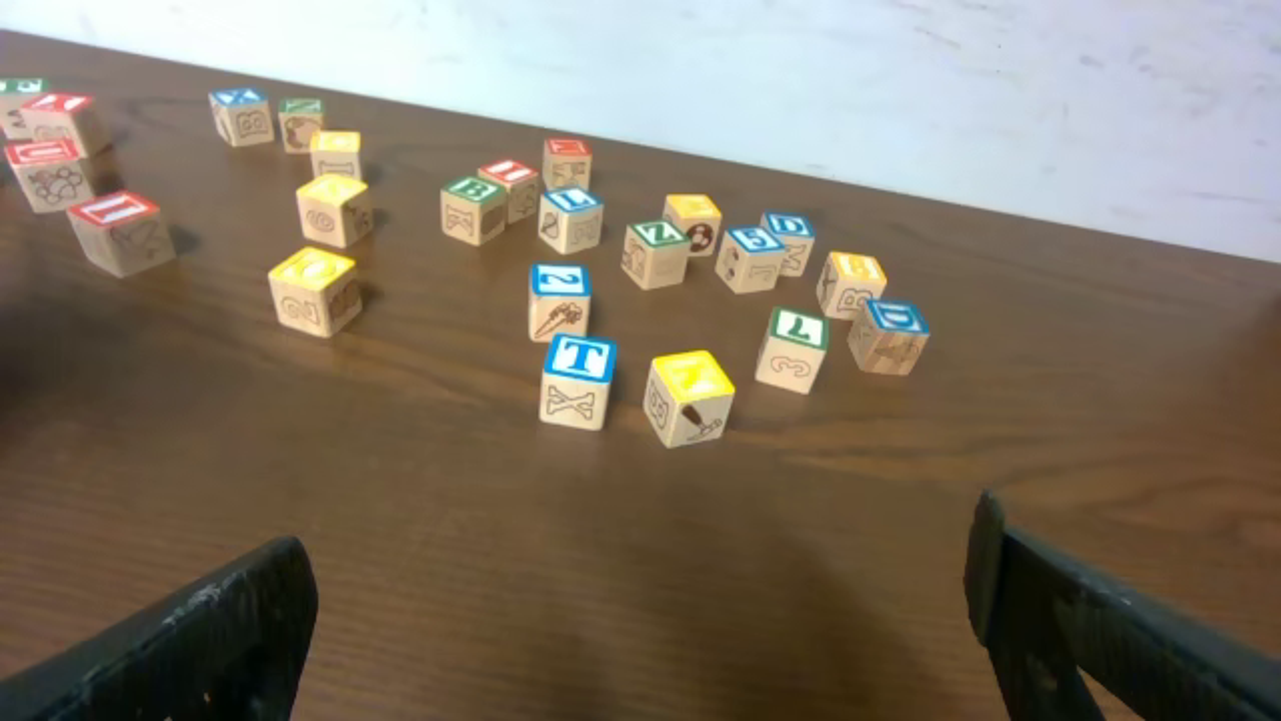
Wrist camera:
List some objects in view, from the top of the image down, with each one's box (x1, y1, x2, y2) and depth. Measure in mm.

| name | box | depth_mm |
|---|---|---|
| wooden alphabet block | [210, 88, 274, 146] | 457 |
| wooden alphabet block | [20, 94, 110, 158] | 410 |
| wooden alphabet block | [278, 98, 324, 154] | 455 |
| wooden alphabet block | [6, 138, 94, 212] | 363 |
| wooden alphabet block | [542, 138, 592, 190] | 463 |
| wooden alphabet block | [478, 160, 538, 224] | 419 |
| wooden alphabet block | [296, 174, 374, 248] | 368 |
| wooden alphabet block | [440, 176, 506, 246] | 393 |
| wooden alphabet block | [538, 186, 604, 254] | 397 |
| wooden alphabet block | [68, 190, 176, 278] | 325 |
| wooden alphabet block | [663, 194, 723, 256] | 414 |
| wooden alphabet block | [622, 220, 691, 290] | 382 |
| wooden alphabet block | [717, 226, 785, 294] | 393 |
| wooden alphabet block | [268, 248, 362, 338] | 304 |
| wooden alphabet block | [817, 252, 887, 320] | 385 |
| wooden alphabet block | [528, 264, 590, 342] | 326 |
| wooden alphabet block | [849, 300, 929, 375] | 348 |
| wooden alphabet block | [757, 306, 829, 395] | 330 |
| wooden alphabet block | [538, 332, 616, 431] | 280 |
| wooden alphabet block | [645, 350, 735, 449] | 280 |

